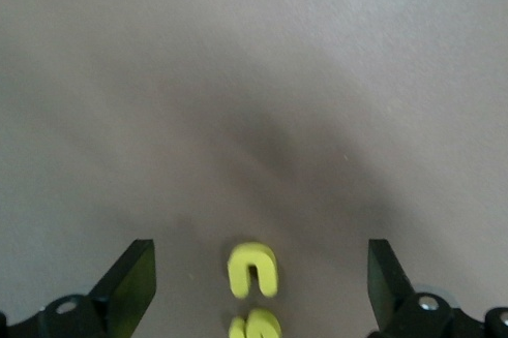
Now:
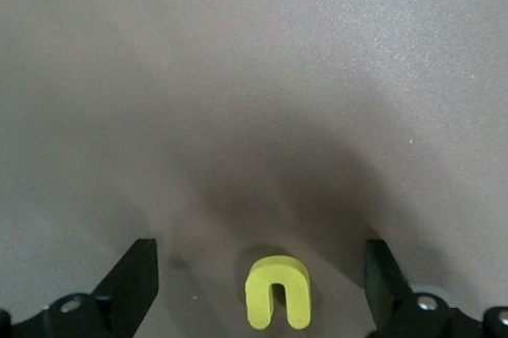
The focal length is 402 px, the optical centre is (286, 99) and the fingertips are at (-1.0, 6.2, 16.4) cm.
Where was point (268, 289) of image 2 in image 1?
[245, 269]
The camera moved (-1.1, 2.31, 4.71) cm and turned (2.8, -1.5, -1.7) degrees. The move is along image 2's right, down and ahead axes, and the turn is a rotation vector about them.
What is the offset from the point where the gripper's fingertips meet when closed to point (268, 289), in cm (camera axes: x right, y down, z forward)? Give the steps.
Same point in image 1: (245, 269)
Lens distortion: small
Without the rotation = (245, 269) rotated by (-2.8, 1.5, 1.7) degrees = (249, 291)
Disparity in x = 249 - 268 = -19 px
Pixels from centre = 249 - 286 = -37 px
Depth = (focal length × move right - pixels from centre × move ahead) / disparity = (402 × (-1.1) - (-37) × 4.71) / (-19) = (-442.2 - (-174.27)) / (-19) = -267.93 / (-19) = 14.1 cm
Right of the camera = (x - centre x) × depth / focal length = (268 - 286) × 14.1 / 402 = -0.6 cm
Down from the camera = (y - centre y) × depth / focal length = (289 - 99) × 14.1 / 402 = 6.7 cm
Offset = (right, down, depth) - fingertips = (-0.6, 6.7, 14.1) - (-1.0, 6.2, 16.4) = (0.4, 0.5, -2.3) cm
Would closing now pinch that exact spot? yes
